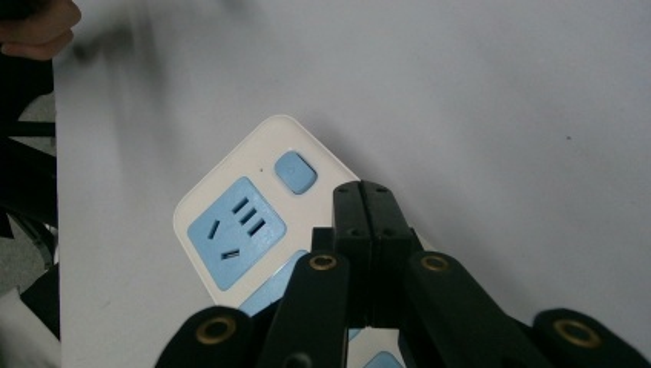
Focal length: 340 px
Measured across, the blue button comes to 1.1 cm.
